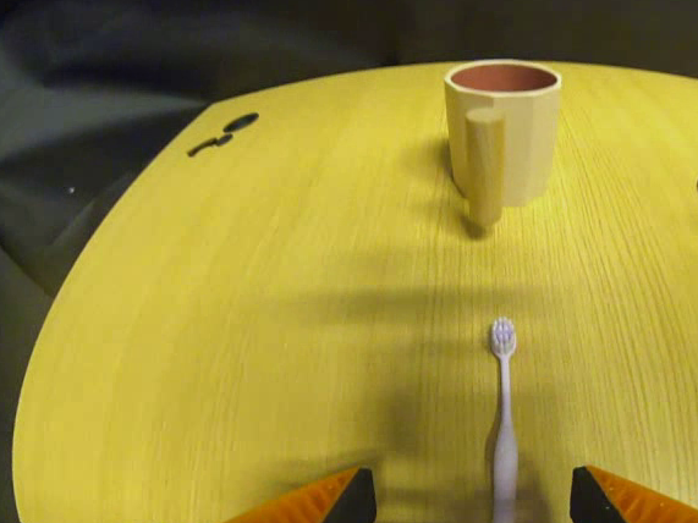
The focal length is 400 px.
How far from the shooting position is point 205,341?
0.248 metres

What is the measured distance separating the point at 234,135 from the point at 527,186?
1.308ft

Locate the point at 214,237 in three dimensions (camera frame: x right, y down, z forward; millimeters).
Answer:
(-119, -25, 328)

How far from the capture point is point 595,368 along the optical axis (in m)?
0.160

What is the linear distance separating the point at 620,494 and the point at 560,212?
21.5 centimetres

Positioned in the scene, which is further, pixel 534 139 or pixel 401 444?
pixel 534 139

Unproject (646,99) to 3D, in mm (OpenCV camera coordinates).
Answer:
(333, -244, 338)

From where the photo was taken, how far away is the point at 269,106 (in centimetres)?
53.3

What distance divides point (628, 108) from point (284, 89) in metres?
0.496

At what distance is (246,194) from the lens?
36.3 centimetres

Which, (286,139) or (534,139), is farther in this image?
(286,139)

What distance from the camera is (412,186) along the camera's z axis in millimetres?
303

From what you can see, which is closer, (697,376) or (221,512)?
(697,376)

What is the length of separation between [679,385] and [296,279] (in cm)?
24.3

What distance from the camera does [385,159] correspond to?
13.45 inches

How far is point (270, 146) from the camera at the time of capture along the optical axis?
1.401ft

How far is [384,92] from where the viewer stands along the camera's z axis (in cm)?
46.6
